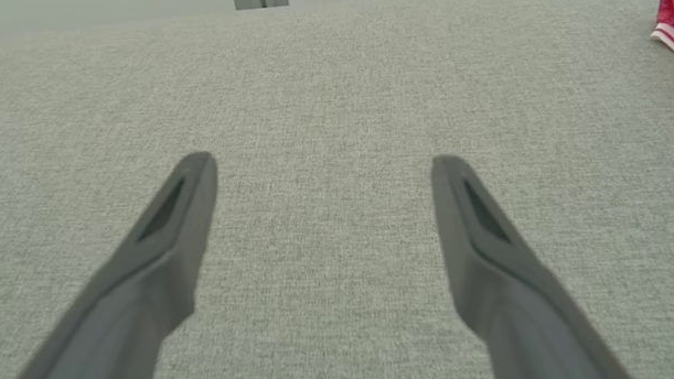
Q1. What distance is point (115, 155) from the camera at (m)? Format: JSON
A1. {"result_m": 0.278}

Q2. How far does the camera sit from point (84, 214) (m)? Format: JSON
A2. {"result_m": 0.249}

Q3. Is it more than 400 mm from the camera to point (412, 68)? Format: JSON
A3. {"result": false}

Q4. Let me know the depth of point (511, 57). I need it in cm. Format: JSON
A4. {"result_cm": 31.3}

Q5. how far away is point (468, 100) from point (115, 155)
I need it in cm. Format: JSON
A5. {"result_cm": 18.6}

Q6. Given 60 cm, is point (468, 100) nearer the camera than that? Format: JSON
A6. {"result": true}

